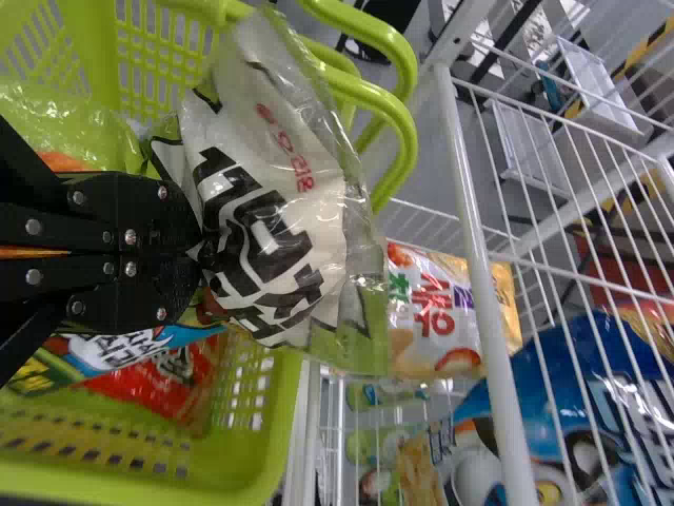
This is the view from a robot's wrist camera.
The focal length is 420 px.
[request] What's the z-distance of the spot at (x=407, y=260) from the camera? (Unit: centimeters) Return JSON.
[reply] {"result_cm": 49.5}
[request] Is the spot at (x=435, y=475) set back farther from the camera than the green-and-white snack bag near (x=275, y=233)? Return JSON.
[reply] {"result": true}
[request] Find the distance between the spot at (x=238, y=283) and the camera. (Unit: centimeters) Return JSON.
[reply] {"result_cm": 15.6}
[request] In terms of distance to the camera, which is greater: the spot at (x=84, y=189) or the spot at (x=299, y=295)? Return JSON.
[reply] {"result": "spot at (x=299, y=295)"}
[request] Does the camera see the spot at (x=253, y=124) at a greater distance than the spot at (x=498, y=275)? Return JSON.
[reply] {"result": false}
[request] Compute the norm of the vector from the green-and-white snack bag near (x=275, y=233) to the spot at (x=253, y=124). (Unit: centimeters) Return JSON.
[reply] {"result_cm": 4.2}
